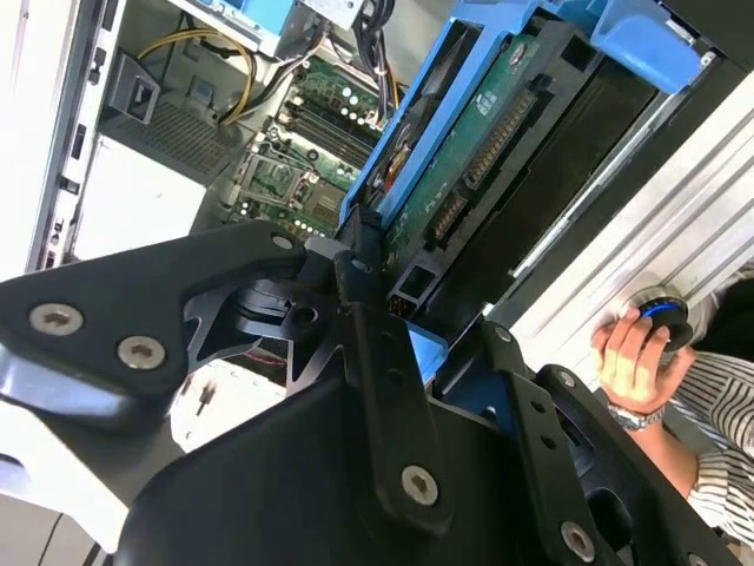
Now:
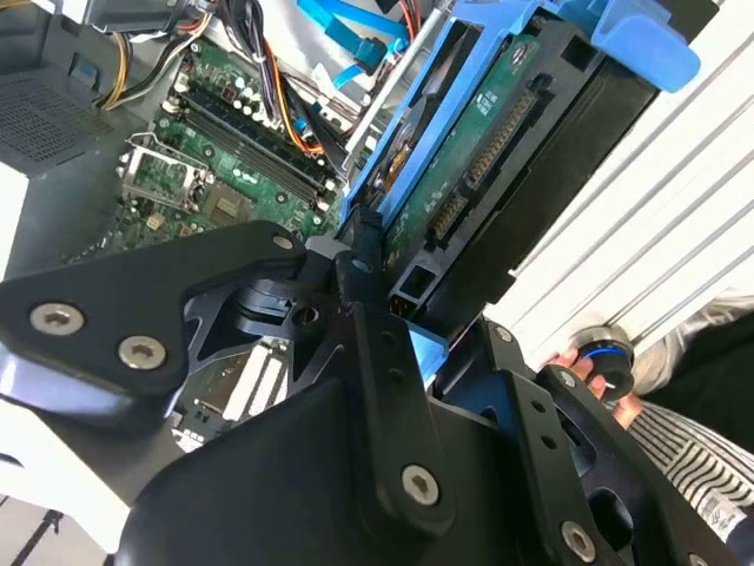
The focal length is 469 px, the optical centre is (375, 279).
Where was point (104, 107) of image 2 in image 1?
[223, 122]
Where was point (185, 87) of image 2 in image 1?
[301, 100]
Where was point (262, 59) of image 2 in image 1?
[383, 72]
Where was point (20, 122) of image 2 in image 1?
[178, 141]
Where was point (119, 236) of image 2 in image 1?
hidden
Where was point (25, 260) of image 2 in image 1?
hidden
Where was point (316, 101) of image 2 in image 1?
hidden
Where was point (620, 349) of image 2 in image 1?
[675, 304]
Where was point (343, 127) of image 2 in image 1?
hidden
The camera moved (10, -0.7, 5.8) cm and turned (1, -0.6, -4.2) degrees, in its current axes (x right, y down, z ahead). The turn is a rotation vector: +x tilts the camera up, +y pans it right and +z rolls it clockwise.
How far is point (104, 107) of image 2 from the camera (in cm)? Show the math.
Match in image 1: (223, 122)
Lens distortion: small
Without the rotation = (223, 122) rotated by (-1, 0.6, 4.2) degrees = (241, 121)
Disparity in x = 241 − 104 = 137 px
Pixels from centre = 241 − 375 = -134 px
Depth = (focal length × move right − pixels from centre × move ahead) ÷ disparity = (469 × 10 − (-134) × 5.8) ÷ 137 = (4690 − (-777.2)) ÷ 137 = 5467.2 ÷ 137 = 39.9 cm
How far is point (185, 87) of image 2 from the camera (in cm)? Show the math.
Match in image 1: (301, 100)
Lens distortion: small
Without the rotation = (301, 100) rotated by (-1, 0.6, 4.2) degrees = (319, 105)
Disparity in x = 319 − 185 = 134 px
Pixels from centre = 319 − 375 = -56 px
Depth = (focal length × move right − pixels from centre × move ahead) ÷ disparity = (469 × 10 − (-56) × 5.8) ÷ 134 = (4690 − (-324.8)) ÷ 134 = 5014.8 ÷ 134 = 37.4 cm
